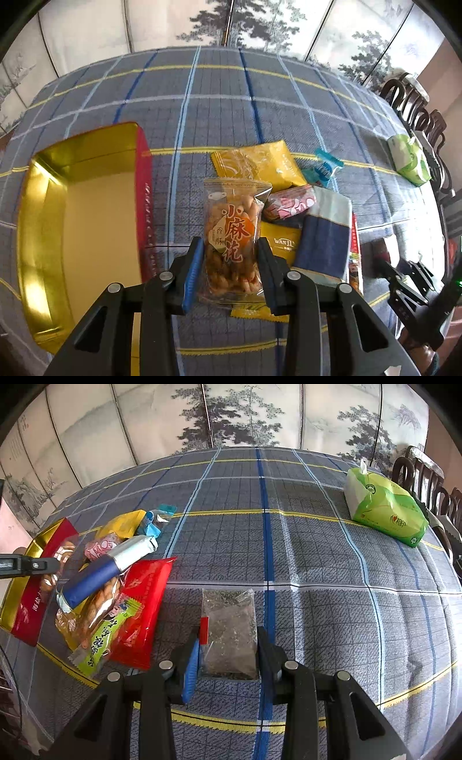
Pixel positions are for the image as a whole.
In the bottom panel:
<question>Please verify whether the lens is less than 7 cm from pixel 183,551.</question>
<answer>No</answer>
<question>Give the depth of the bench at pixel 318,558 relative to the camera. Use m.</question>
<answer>0.157 m</answer>
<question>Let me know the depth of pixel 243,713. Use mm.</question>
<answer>95 mm</answer>
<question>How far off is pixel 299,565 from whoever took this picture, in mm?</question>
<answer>154 mm</answer>
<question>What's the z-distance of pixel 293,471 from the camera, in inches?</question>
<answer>10.9 in</answer>
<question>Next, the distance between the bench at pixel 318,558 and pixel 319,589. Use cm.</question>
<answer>3.7 cm</answer>
